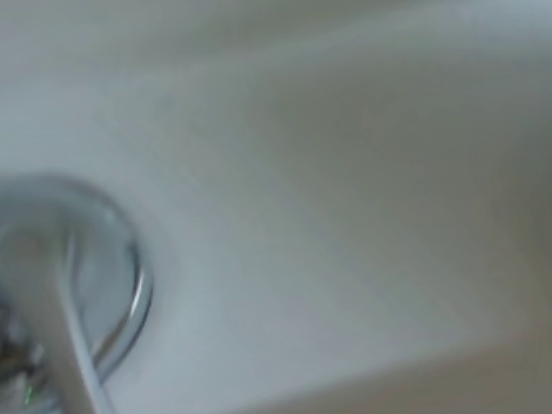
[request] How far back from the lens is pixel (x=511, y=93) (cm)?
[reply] about 22.8 centimeters
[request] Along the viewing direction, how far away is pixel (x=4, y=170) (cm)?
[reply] about 20.3 centimeters
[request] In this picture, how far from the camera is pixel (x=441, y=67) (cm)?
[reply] about 22.6 centimeters
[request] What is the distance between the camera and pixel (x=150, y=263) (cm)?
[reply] about 20.4 centimeters
